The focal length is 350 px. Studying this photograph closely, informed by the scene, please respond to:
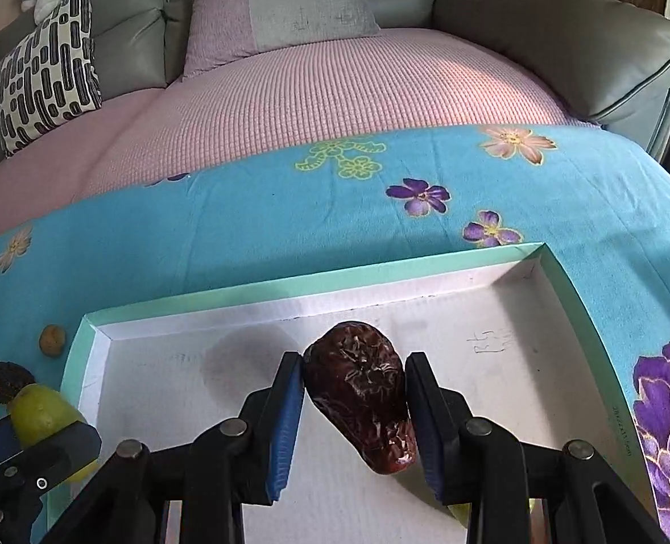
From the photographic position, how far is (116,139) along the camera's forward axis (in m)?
0.469

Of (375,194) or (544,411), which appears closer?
(544,411)

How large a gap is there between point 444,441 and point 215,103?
49.5 cm

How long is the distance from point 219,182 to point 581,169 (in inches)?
13.16

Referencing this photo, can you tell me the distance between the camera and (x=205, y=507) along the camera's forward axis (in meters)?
0.051

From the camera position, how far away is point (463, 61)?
1.359 feet

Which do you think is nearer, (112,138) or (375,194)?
(375,194)

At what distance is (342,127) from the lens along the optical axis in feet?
1.170

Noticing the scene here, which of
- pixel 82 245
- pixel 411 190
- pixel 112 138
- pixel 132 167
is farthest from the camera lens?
pixel 112 138

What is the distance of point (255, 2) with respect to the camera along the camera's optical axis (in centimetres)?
51.3

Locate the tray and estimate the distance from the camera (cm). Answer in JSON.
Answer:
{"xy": [295, 294], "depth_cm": 18.3}

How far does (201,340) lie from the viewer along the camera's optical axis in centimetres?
19.3

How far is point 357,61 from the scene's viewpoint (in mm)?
447

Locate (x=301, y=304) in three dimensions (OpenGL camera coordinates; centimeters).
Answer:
(-1.8, -1.8, -19.0)

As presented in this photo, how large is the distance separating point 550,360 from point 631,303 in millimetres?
79

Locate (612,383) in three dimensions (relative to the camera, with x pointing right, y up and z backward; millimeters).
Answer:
(129, -53, -118)

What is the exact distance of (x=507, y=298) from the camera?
0.603ft

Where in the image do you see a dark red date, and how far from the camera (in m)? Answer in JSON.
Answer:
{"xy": [361, 393], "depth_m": 0.104}

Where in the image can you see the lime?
[37, 410]

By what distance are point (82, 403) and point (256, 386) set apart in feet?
0.377
